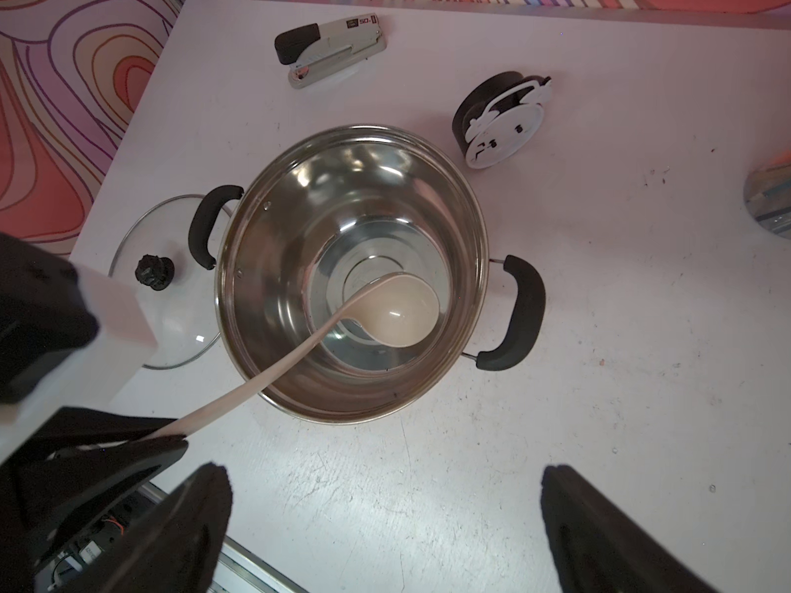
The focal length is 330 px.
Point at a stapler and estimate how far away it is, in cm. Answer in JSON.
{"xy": [331, 48], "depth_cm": 46.7}
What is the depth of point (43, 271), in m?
0.09
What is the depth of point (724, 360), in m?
0.31
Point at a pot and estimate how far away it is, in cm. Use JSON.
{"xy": [267, 258], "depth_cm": 38.5}
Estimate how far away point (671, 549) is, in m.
0.29
